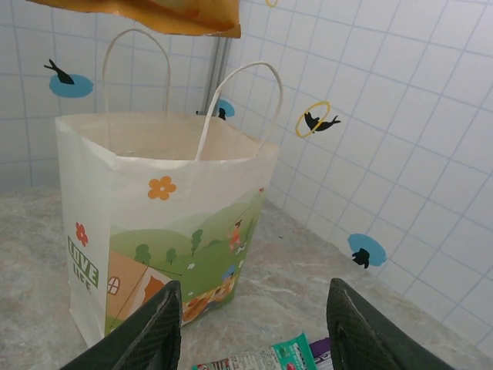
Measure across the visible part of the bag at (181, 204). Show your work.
Real size ≈ 23.5 cm
Opposite edges: (60, 173), (255, 224)
Size in pixels = √((255 - 60)² + (224 - 173)²) = 202 px
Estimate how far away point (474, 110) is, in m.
0.494
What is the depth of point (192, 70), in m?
0.820
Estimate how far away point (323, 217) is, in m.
0.728
